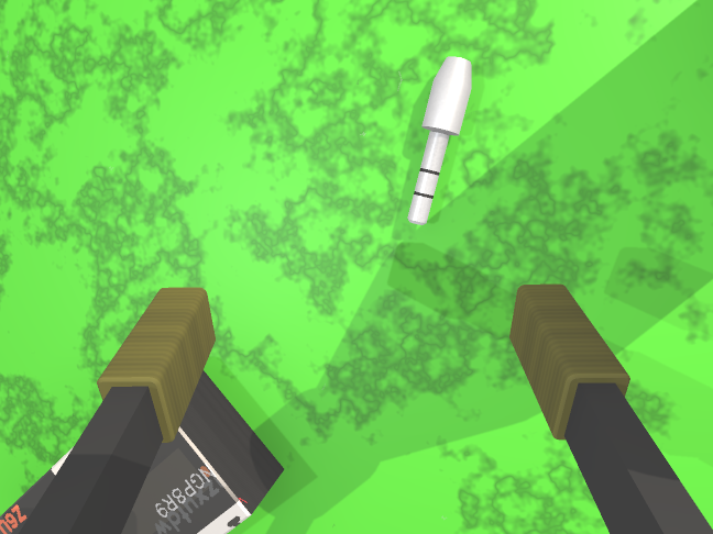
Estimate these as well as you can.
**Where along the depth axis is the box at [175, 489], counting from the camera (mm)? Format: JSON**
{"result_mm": 167}

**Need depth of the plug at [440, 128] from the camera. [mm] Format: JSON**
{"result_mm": 149}

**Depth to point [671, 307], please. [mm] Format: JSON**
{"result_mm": 150}

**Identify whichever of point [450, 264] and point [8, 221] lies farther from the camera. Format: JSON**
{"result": "point [8, 221]"}

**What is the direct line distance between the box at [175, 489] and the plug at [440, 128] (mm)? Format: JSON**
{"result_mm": 148}

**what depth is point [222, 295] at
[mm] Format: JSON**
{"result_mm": 187}

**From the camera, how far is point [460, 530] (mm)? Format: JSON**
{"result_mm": 177}

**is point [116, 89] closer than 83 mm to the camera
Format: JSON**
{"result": false}

